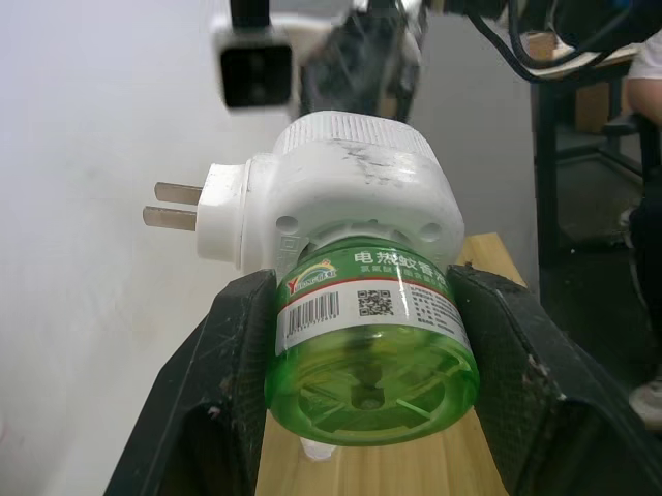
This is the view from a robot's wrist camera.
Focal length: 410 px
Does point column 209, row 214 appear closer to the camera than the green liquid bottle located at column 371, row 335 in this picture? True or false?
False
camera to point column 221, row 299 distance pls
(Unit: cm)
7.5 cm.
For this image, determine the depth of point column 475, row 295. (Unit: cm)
8.0 cm.
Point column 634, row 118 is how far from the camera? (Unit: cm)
That's 89.8 cm.
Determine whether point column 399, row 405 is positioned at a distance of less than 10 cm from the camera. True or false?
True
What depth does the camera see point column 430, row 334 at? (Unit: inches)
Roughly 2.7 in from the viewpoint.
